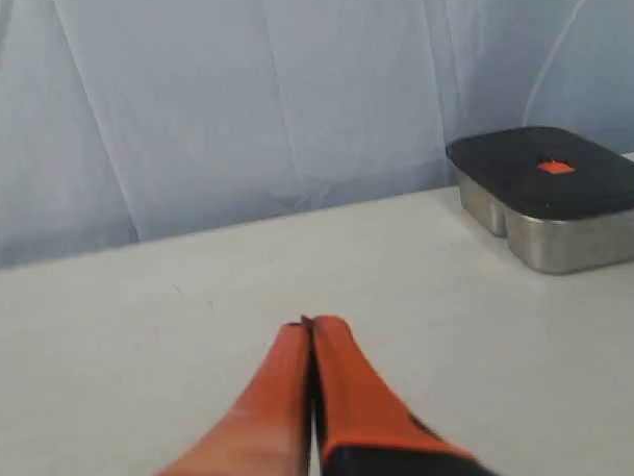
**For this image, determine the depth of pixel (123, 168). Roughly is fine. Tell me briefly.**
Approximately 0.72 m.

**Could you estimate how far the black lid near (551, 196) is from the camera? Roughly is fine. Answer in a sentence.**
I'd estimate 0.50 m.

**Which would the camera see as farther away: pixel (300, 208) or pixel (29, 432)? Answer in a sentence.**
Pixel (300, 208) lies farther out.

